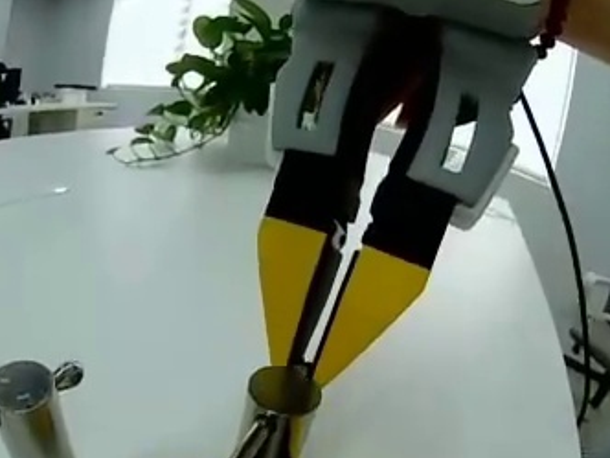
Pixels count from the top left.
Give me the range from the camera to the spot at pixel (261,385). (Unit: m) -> 0.100
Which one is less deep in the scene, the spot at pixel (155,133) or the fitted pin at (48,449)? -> fitted pin at (48,449)
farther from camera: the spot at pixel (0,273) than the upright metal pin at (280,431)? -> Yes
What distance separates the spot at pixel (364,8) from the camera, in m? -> 0.116
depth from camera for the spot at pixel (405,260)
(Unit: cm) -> 10.3
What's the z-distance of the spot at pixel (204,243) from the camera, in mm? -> 341
